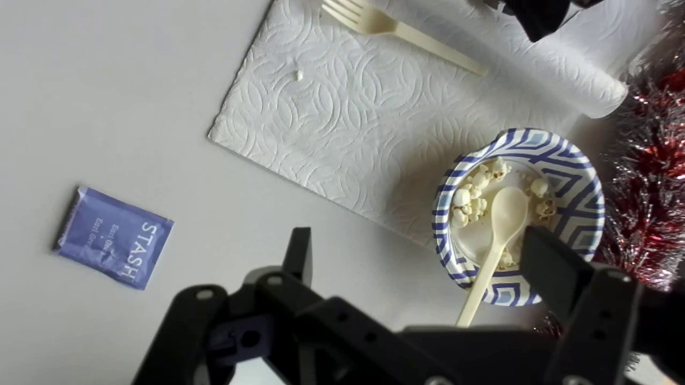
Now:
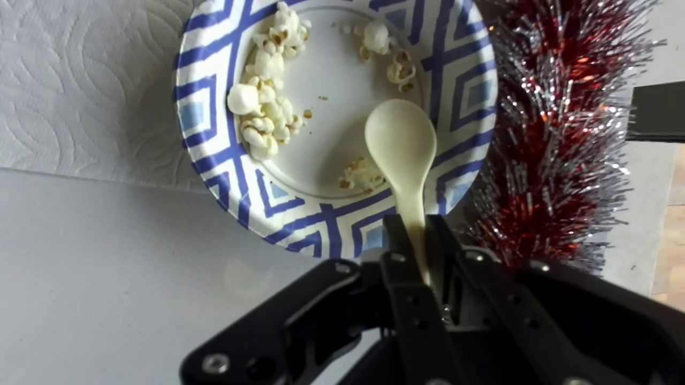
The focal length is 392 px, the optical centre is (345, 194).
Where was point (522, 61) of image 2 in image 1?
[620, 230]
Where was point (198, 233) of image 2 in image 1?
[405, 265]
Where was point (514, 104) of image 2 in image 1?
[610, 252]
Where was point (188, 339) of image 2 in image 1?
hidden
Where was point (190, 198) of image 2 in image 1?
[410, 244]
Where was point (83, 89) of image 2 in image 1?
[382, 171]
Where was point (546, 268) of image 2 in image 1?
on the gripper
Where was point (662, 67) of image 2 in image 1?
out of view
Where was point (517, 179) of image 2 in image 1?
hidden
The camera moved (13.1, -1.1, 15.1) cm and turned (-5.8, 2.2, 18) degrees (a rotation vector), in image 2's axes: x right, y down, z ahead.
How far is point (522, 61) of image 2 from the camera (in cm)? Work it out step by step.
Match in image 1: (620, 230)
Lens distortion: small
Without the rotation = (620, 230) rotated by (5.8, -2.2, -18) degrees = (592, 108)
Disparity in x = 592 - 522 = 70 px
Pixels from centre = 592 - 345 = 247 px
Depth = (focal length · move right - pixels from centre · move ahead) / disparity = (392 · 13.1 - 247 · 15.1) / 70 = (5135.2 - 3729.7) / 70 = 1405.5 / 70 = 20.1 cm
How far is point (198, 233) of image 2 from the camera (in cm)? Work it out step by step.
Match in image 1: (405, 265)
Lens distortion: small
Without the rotation = (405, 265) rotated by (5.8, -2.2, -18) degrees = (402, 206)
Disparity in x = 402 - 198 = 204 px
Pixels from centre = 402 - 345 = 57 px
Depth = (focal length · move right - pixels from centre · move ahead) / disparity = (392 · 13.1 - 57 · 15.1) / 204 = (5135.2 - 860.7) / 204 = 4274.5 / 204 = 21.0 cm
